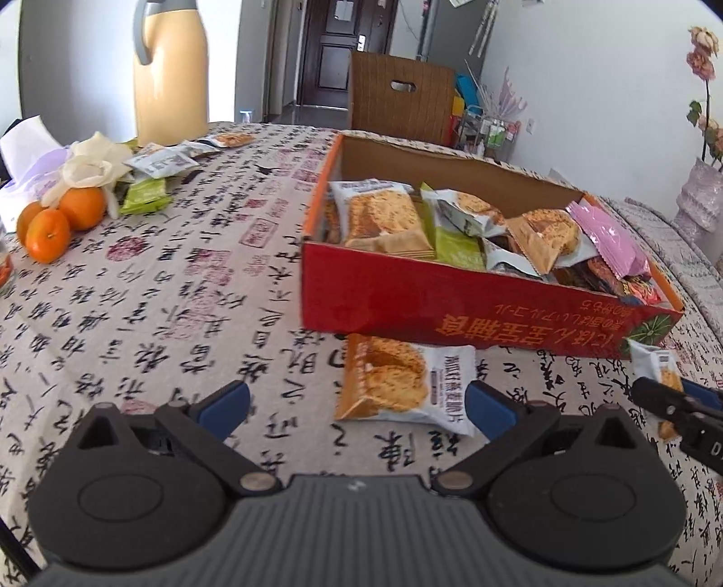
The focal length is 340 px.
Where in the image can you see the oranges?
(59,219)

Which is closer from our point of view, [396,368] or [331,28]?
[396,368]

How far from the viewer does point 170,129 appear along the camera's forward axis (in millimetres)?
450

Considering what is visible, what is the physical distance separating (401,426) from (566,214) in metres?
0.216

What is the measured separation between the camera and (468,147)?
6.603ft

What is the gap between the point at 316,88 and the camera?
13.031 feet

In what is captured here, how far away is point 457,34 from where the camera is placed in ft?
7.037

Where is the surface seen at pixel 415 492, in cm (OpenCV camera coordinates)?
(1.1, 3.6, 5.5)

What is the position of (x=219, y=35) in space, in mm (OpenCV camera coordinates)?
(-1055, -2023, 1821)

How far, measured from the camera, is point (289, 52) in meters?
3.199

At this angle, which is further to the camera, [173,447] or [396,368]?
[396,368]

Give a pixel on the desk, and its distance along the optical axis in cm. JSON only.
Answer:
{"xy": [158, 294], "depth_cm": 22.6}

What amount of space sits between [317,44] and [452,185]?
182.46 inches

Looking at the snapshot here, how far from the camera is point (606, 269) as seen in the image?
0.205m

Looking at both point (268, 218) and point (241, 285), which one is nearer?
point (241, 285)

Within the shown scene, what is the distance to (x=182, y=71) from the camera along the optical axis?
1.309 feet

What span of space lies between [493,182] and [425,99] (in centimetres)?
88.0

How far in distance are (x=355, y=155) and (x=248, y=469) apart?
353 millimetres

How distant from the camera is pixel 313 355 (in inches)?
8.19
